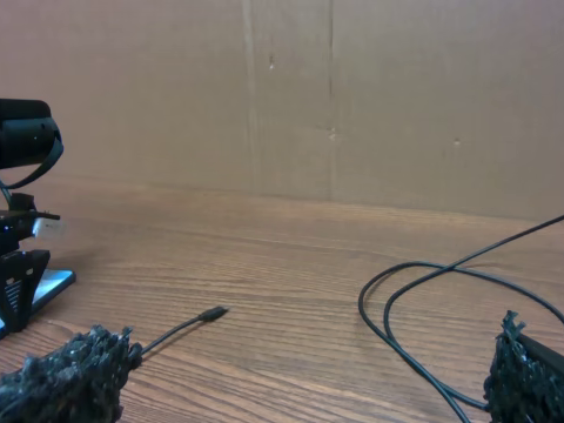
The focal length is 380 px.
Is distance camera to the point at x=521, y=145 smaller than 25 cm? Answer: no
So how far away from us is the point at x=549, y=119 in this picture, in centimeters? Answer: approximately 49.5 cm
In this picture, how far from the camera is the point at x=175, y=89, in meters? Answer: approximately 0.697 m
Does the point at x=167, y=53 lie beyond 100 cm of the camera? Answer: no
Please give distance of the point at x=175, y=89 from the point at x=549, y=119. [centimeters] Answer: approximately 60.1 cm
